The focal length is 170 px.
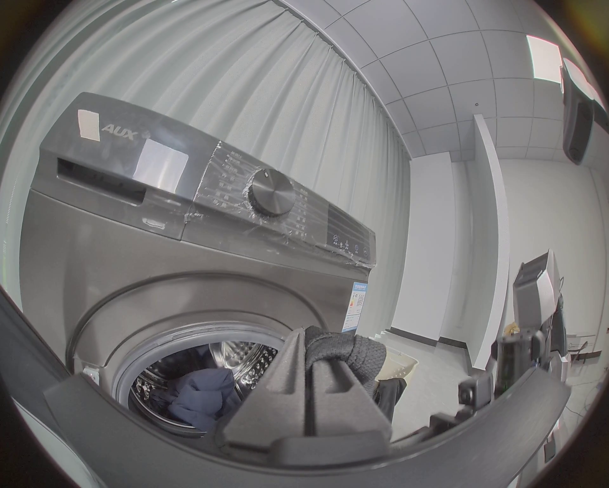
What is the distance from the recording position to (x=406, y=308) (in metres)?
2.06

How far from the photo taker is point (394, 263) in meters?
1.97

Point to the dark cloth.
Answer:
[349, 353]

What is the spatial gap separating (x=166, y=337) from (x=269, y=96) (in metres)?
1.15

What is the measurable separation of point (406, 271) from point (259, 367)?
7.799ft

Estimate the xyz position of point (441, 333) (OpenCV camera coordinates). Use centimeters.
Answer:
(195.0, 127.5, 174.7)

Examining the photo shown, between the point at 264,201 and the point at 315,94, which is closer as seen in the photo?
the point at 264,201

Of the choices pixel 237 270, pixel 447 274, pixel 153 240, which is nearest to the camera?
pixel 153 240

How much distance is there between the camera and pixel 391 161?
182.3cm

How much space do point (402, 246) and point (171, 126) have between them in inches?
100.16

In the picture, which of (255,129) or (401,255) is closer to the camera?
(255,129)

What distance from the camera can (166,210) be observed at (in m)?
0.13

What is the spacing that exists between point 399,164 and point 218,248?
267.3 cm

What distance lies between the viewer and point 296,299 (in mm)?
246

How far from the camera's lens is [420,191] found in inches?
88.97

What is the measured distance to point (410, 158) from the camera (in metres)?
2.44

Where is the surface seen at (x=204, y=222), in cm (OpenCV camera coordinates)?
(-10.1, -2.1, 15.1)

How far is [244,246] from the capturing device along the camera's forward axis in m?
0.18
